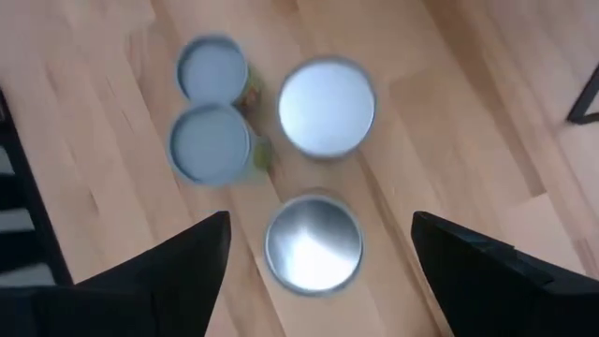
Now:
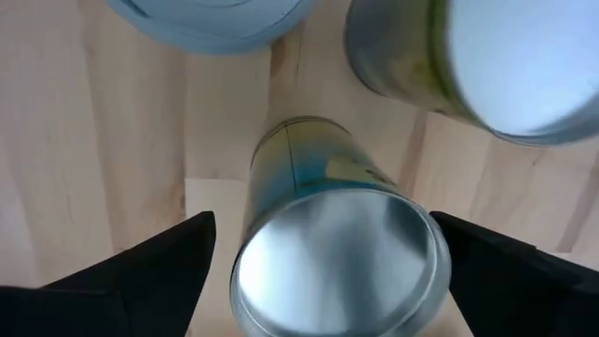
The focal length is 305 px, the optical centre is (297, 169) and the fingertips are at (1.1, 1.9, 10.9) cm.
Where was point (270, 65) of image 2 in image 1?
[269, 178]
